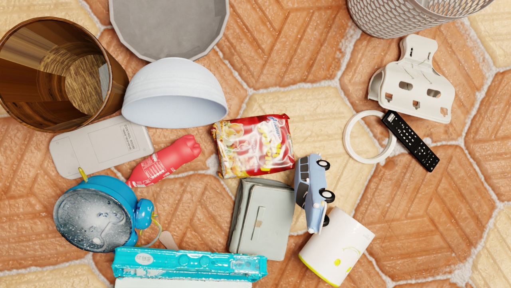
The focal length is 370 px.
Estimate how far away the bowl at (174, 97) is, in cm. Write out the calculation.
Edge pixels: (121, 108), (227, 107)
Real span across the line of sight ≈ 15.6 cm
Apparent span = sqrt((227 - 121)^2 + (108 - 107)^2) = 106 px
Depth = focal length * real span / apparent span = 370 * 15.6 / 106 = 54.5 cm
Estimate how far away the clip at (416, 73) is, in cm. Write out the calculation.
Edge pixels: (414, 34), (414, 116)
Real span across the line of sight ≈ 14.0 cm
Apparent span = 116 - 34 = 82 px
Depth = focal length * real span / apparent span = 370 * 14.0 / 82 = 63.2 cm
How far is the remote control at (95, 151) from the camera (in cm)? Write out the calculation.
Edge pixels: (53, 161), (147, 131)
Real span across the line of sight ≈ 15.8 cm
Apparent span = sqrt((147 - 53)^2 + (161 - 131)^2) = 99 px
Depth = focal length * real span / apparent span = 370 * 15.8 / 99 = 59.1 cm
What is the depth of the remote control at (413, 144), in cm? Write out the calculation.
Edge pixels: (385, 113), (435, 167)
Real span across the line of sight ≈ 12.6 cm
Apparent span = sqrt((435 - 385)^2 + (167 - 113)^2) = 74 px
Depth = focal length * real span / apparent span = 370 * 12.6 / 74 = 63.0 cm
